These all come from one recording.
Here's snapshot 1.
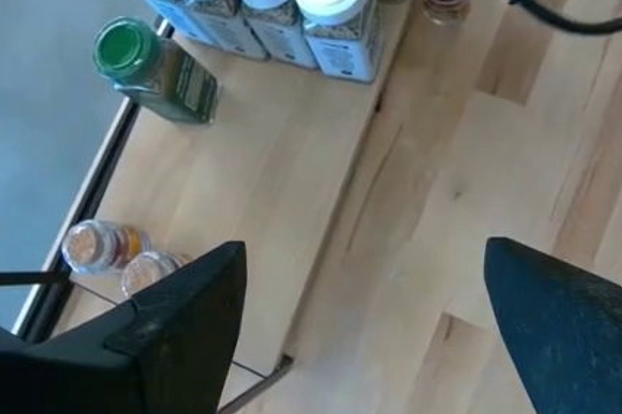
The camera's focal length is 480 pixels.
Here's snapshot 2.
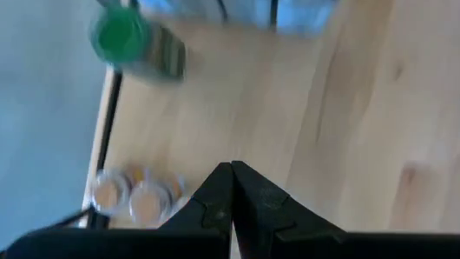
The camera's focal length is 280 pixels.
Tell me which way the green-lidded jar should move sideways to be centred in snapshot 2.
Right
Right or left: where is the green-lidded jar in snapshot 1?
Left
